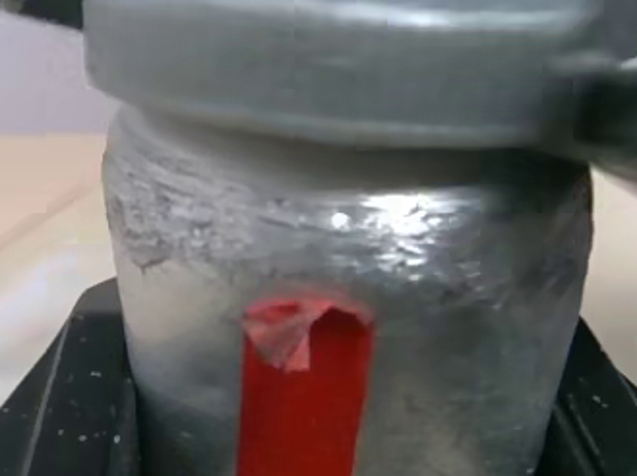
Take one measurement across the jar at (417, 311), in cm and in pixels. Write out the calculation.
Actual size ≈ 3.8 cm
Opposite edges: (126, 338), (579, 297)
Size in pixels = √((579 - 126)² + (338 - 297)²) = 455 px
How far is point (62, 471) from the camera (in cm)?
6.1
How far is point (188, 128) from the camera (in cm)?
5.7
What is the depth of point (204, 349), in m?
0.061
